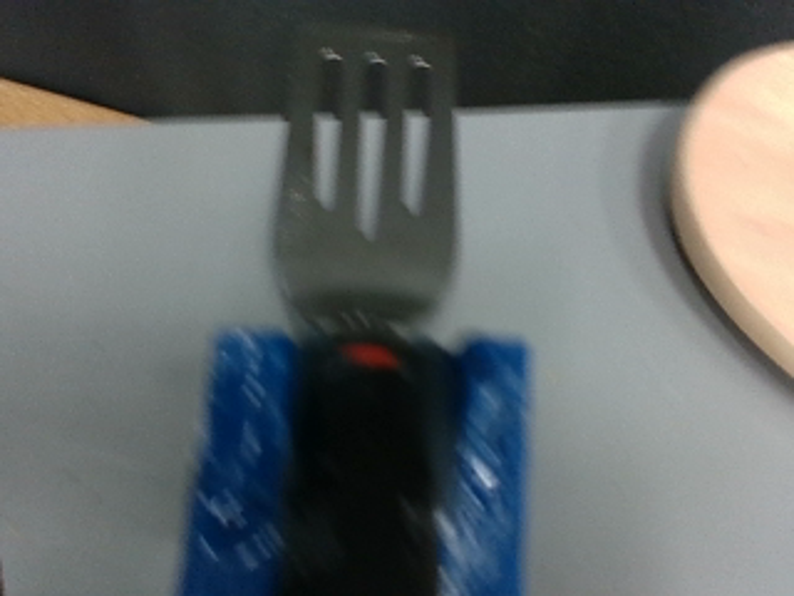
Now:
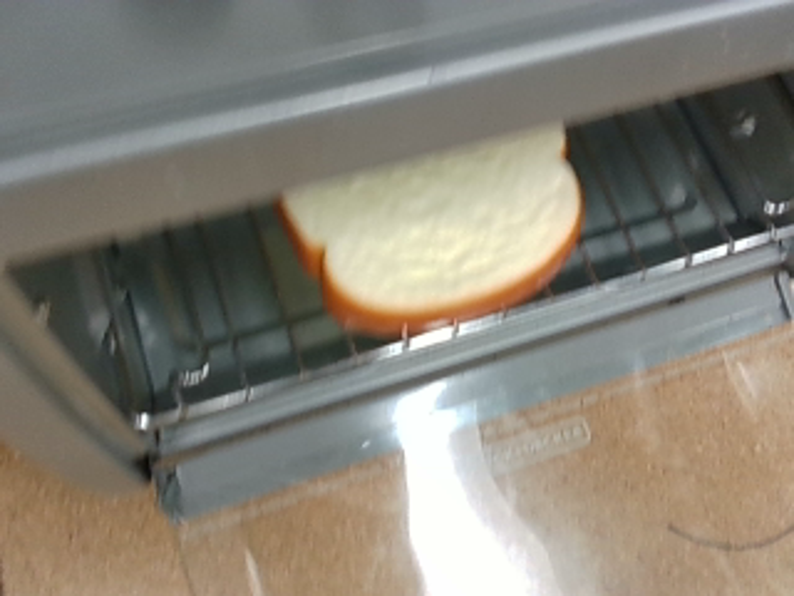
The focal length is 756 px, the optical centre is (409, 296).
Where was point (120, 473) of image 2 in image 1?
out of view
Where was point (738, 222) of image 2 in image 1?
out of view
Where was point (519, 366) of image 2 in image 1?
out of view
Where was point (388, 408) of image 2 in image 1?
out of view
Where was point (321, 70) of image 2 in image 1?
out of view
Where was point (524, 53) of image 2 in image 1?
out of view
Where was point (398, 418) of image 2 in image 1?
out of view
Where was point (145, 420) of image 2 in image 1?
out of view
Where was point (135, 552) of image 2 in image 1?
out of view
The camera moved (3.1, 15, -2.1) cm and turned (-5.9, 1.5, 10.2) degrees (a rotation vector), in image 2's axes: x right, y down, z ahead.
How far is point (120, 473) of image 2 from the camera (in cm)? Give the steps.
Same point in image 1: out of view, so can't triangulate
Depth by eye ≈ 25.8 cm
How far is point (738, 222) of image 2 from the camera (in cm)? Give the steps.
Same point in image 1: out of view, so can't triangulate
Depth by eye ≈ 35.4 cm
